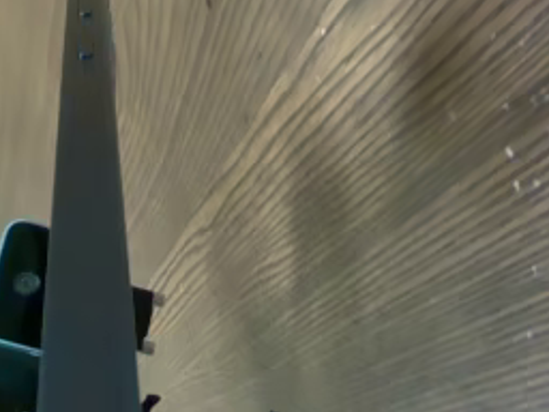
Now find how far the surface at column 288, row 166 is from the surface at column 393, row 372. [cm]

10.1

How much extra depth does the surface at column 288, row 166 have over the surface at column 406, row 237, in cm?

4.6

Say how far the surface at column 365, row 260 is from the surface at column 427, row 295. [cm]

3.3

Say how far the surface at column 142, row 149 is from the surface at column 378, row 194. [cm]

20.6

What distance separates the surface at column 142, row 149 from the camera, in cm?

45.1

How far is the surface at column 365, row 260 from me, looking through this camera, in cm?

31.0

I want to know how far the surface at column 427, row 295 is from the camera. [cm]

28.7

